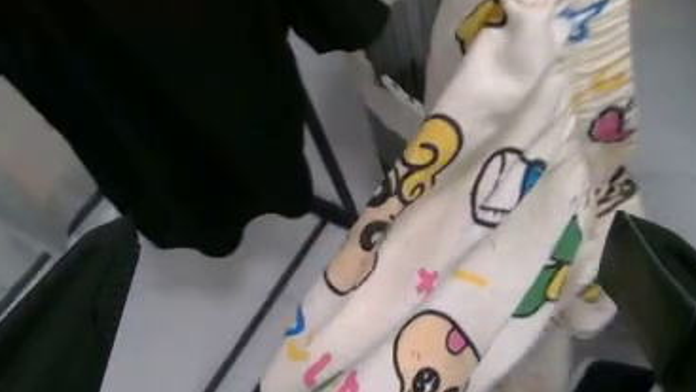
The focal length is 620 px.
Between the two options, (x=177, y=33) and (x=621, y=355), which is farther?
(x=621, y=355)

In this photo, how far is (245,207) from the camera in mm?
1004

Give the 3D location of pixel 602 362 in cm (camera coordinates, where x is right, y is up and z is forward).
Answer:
(36.8, -24.3, 88.0)

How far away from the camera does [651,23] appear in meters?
1.506

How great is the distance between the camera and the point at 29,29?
0.658 meters

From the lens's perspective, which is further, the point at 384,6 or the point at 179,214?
the point at 179,214

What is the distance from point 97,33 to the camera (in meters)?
0.672

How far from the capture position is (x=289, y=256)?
1.395 meters

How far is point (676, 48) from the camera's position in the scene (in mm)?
1456

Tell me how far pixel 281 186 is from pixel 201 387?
552mm

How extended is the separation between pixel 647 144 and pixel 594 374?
63.9 cm

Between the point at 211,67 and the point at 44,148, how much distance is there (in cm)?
90.5

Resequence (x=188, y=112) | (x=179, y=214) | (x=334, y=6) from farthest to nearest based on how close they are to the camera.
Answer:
(x=179, y=214), (x=188, y=112), (x=334, y=6)

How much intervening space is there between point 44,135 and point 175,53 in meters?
0.895

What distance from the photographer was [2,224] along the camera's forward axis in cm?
136.0

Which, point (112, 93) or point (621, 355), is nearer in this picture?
point (112, 93)

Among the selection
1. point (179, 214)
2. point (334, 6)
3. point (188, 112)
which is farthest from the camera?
point (179, 214)

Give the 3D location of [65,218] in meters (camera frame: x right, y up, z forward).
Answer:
(-0.720, -0.060, 1.528)

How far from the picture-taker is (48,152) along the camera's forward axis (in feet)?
4.779

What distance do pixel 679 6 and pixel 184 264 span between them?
132.5cm

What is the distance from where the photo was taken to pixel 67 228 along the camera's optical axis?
1.532 m

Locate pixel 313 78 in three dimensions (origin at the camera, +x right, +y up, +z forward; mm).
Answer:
(-92, 308, 1663)

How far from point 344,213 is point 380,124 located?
0.308m
